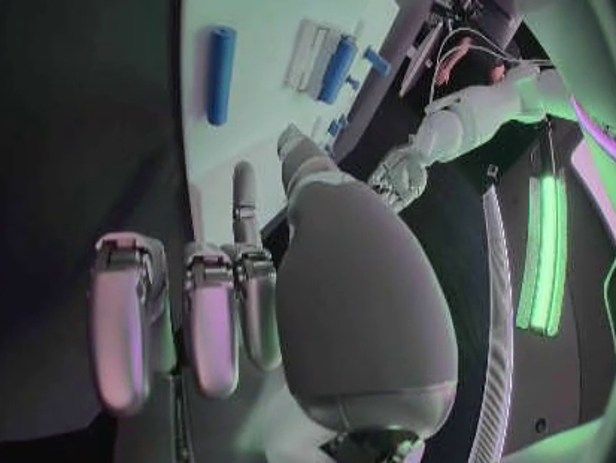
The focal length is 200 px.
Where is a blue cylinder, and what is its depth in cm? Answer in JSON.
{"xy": [222, 41], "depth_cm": 8.7}
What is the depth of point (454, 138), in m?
0.336
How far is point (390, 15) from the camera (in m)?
0.246
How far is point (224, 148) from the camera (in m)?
0.171
